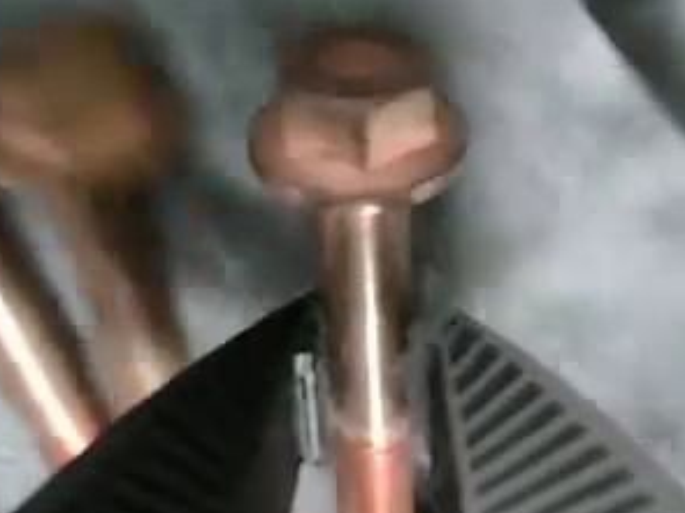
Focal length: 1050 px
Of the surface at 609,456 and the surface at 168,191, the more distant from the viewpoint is the surface at 168,191.
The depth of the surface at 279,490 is 11.5 centimetres.
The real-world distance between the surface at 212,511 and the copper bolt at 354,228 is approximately 3.0 centimetres.
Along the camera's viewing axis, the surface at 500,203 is 11.7 centimetres out.
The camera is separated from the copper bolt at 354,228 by 10.6 centimetres.
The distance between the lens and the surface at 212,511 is 9.7 centimetres.
